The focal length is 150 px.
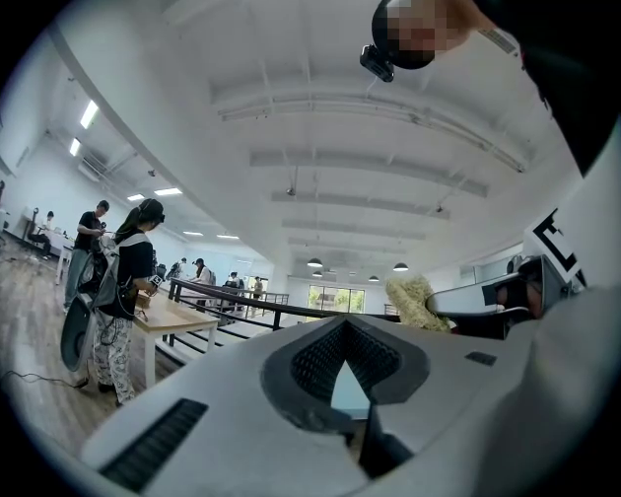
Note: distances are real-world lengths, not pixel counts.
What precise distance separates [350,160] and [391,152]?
0.834 meters

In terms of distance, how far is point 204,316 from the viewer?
1270mm

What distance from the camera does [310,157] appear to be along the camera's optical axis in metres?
2.708

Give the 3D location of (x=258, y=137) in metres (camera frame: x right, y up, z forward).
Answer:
(-0.993, 2.116, 2.317)

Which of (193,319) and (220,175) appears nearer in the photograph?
(193,319)

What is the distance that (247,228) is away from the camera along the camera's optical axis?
351.4cm

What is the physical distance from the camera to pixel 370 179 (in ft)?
10.586

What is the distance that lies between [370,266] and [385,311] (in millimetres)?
2588

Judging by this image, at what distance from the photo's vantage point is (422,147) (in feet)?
6.523

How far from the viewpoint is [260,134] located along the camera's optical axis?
2.251m

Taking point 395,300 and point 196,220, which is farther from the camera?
point 196,220

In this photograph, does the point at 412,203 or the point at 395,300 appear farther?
the point at 412,203

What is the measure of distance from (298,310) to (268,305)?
12.42 inches

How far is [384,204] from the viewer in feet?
12.989

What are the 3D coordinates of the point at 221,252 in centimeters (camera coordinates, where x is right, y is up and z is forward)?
(-408.7, -22.4, 616.5)

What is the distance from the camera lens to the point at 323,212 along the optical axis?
4.910 meters

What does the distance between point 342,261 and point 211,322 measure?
23.493 ft

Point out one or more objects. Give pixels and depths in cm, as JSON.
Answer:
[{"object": "sponge", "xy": [416, 302], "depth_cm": 14.2}]
